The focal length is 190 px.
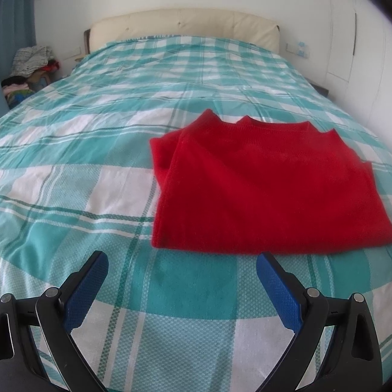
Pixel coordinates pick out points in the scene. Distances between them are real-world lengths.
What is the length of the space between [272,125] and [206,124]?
129 millimetres

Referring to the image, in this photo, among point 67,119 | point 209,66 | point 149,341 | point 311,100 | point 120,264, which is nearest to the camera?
point 149,341

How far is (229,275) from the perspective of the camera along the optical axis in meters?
0.146

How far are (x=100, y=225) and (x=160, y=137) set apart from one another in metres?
0.158

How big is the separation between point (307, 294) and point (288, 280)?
0.014 m

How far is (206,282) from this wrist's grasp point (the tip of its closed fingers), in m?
0.041

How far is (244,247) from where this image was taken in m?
0.159

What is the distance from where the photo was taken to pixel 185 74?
2.333 feet

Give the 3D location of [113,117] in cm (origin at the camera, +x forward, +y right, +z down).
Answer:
(32.1, -16.1, -15.8)

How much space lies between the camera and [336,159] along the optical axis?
0.253 m

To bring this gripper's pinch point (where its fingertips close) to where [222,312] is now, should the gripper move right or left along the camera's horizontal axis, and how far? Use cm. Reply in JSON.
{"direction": "right", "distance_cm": 3.3}

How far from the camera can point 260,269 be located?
0.106 meters

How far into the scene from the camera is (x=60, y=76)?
4.362 feet

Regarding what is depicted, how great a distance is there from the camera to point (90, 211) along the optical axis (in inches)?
7.37

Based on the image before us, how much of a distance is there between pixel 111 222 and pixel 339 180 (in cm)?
30.8

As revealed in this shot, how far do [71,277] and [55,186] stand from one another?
0.648 ft

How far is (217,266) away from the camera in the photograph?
15.2 centimetres

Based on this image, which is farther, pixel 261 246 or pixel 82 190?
pixel 82 190

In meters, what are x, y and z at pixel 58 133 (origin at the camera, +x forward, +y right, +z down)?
(0.299, -0.289, -0.136)

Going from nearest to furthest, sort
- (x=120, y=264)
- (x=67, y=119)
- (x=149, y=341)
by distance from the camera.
(x=149, y=341) < (x=120, y=264) < (x=67, y=119)

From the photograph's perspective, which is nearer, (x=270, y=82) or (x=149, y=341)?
(x=149, y=341)

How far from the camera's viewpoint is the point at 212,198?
0.189 metres

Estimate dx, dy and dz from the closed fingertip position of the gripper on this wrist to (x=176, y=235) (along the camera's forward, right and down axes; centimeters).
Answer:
(3.6, -0.7, -0.2)

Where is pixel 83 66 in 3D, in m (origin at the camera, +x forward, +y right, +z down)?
(1.006, -0.865, -1.046)

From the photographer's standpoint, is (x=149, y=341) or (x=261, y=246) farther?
(x=261, y=246)

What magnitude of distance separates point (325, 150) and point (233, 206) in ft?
0.778

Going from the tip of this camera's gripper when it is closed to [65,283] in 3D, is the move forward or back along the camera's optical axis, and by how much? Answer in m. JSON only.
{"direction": "back", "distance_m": 0.064}
